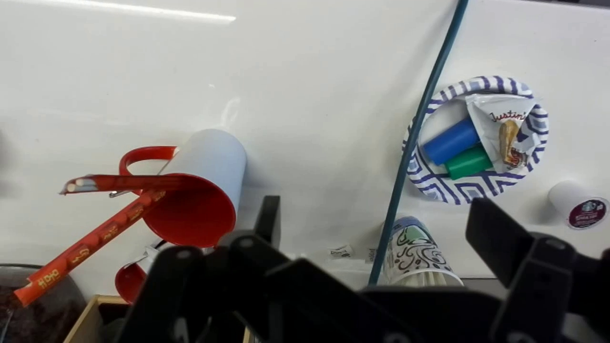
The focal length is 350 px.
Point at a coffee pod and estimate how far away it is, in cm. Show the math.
Location: (579, 205)
Endpoints: (565, 223), (588, 188)
Apparent size = sqrt((588 - 565)^2 + (223 - 188)^2) = 42 px
Physical size ≈ 4.9 cm
Depth = focal length * physical size / apparent size = 350 * 4.9 / 42 = 40.8 cm
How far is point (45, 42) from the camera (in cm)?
35.8
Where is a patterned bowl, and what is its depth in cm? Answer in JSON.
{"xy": [458, 191], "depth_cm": 41.1}
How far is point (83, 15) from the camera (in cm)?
34.3
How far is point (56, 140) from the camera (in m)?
0.42
